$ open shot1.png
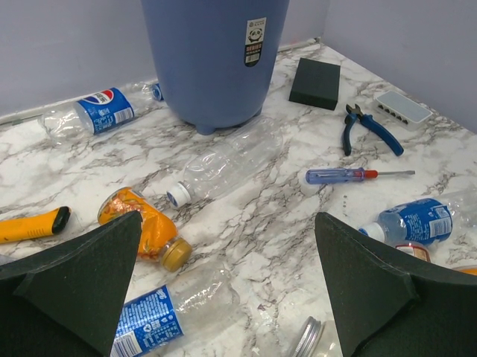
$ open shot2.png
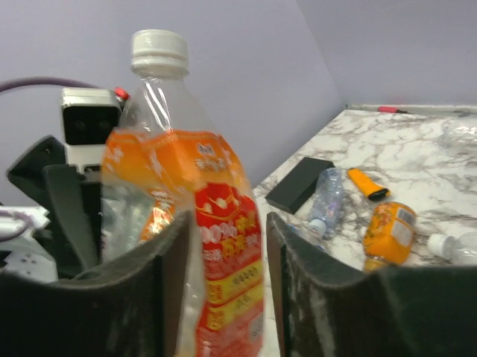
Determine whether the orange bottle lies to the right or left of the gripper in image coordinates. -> right
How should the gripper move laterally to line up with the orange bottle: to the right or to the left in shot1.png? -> left
